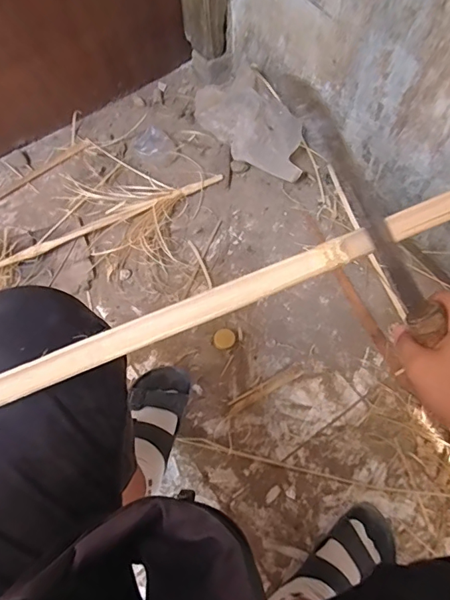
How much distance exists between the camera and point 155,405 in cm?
75.3

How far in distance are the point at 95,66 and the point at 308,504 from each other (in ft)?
3.261

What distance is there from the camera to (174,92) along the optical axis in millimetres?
1107

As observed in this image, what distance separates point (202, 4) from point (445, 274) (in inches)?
29.37

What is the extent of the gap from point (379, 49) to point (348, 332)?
0.479 m

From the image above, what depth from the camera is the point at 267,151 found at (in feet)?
3.187

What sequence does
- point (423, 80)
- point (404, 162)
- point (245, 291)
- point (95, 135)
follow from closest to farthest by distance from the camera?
point (245, 291) → point (423, 80) → point (404, 162) → point (95, 135)

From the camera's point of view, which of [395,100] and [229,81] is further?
[229,81]

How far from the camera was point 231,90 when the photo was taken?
40.59 inches

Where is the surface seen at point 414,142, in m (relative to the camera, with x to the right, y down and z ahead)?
(0.325, -0.270, 0.778)

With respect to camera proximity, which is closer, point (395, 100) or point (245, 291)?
point (245, 291)

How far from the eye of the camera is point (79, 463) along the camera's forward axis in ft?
1.290

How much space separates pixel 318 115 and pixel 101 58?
85.3cm

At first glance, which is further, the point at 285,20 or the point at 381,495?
the point at 285,20

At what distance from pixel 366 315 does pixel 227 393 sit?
0.997ft

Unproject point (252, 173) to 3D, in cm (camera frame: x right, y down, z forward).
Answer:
(6.1, -28.0, 100.6)

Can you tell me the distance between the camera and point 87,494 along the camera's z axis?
39.7cm

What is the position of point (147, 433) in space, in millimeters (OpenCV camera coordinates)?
(-124, 211, 721)

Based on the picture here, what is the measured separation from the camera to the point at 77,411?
39.7 centimetres

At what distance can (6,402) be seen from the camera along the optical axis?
36.6 cm

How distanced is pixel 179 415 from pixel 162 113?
0.720m

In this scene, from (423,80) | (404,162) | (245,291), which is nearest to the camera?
(245,291)

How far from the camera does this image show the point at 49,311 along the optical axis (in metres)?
0.405
